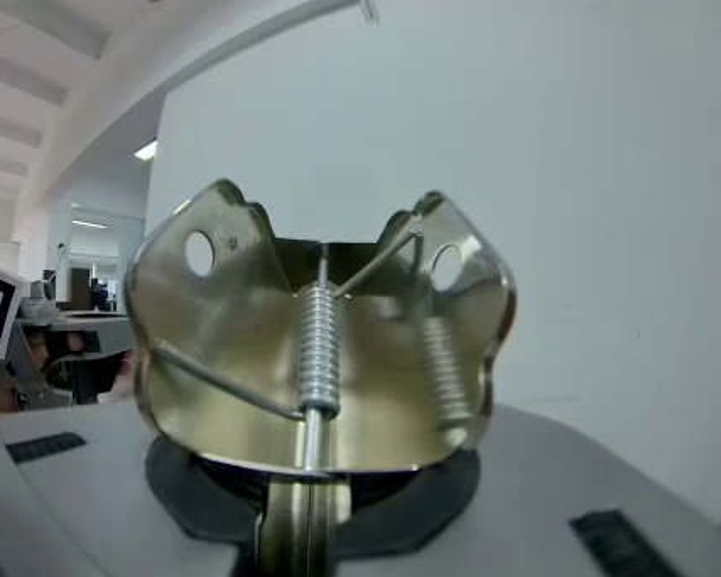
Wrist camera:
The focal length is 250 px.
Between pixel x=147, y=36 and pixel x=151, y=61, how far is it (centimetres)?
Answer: 49.9 centimetres
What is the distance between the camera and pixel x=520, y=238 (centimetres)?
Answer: 50.1 centimetres
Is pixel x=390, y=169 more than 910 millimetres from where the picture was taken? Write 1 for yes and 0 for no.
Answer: 0
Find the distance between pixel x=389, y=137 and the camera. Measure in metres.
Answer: 0.562 metres
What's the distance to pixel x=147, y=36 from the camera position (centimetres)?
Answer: 82.9 centimetres
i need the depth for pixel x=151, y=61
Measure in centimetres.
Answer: 78.6 centimetres
